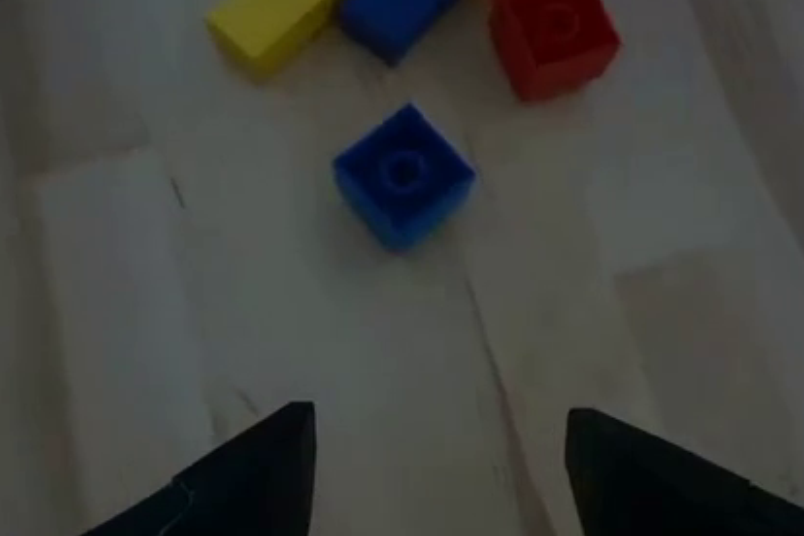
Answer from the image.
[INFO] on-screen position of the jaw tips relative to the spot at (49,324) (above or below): Below.
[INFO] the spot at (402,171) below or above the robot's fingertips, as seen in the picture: Above.
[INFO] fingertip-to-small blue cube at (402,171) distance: 0.11 metres.
